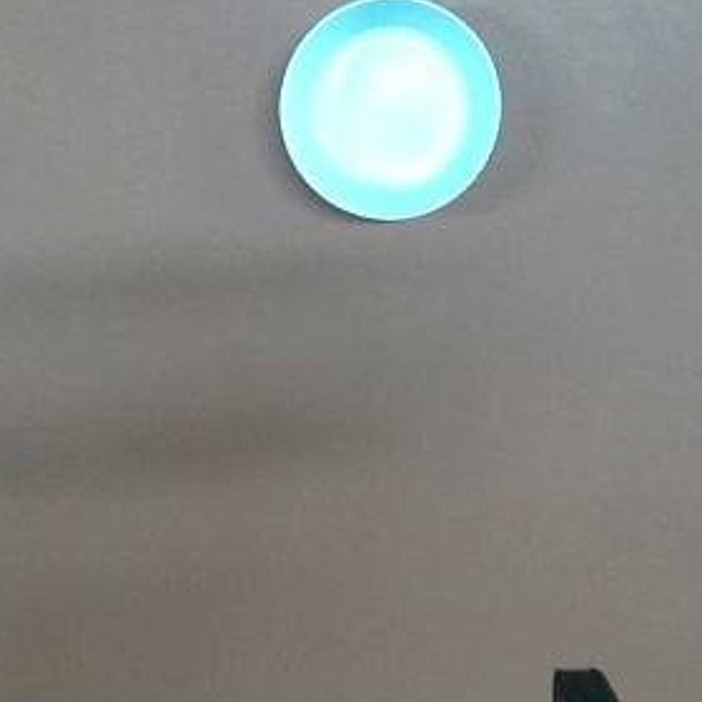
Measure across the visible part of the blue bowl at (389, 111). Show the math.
Actual size ≈ 12.2 cm
Edges: (279, 109), (500, 109)
Apparent size = 500 - 279 = 221 px
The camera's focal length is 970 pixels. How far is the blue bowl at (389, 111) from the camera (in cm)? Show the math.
Distance = focal length · actual size / apparent size = 970 · 12.2 / 221 = 53.5 cm
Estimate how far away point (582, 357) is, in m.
0.59
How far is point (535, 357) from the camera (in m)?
0.60
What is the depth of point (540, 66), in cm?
55.9
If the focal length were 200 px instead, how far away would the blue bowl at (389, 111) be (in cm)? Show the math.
Distance = focal length · actual size / apparent size = 200 · 12.2 / 221 = 11.0 cm
